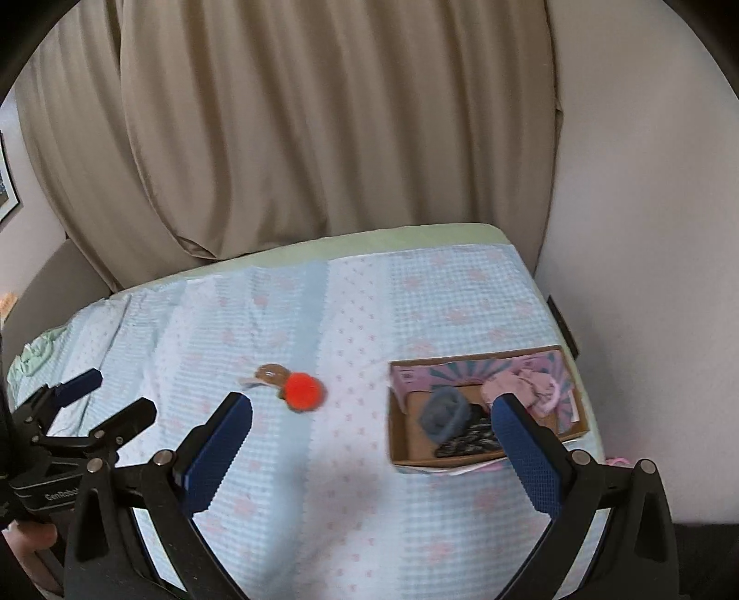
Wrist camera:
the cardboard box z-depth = 0.43m.
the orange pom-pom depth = 0.51m.
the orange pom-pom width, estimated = 0.08m.
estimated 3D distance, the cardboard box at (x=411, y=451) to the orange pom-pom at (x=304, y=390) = 0.23m.
